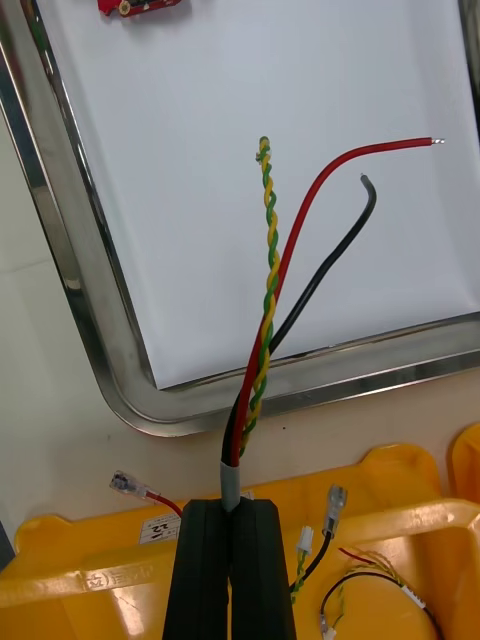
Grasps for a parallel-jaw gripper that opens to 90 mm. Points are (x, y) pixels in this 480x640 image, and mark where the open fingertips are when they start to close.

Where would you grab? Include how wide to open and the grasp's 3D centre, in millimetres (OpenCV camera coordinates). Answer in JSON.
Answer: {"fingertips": [[259, 286], [316, 208]], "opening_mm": 45, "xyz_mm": [27, -34, 188]}

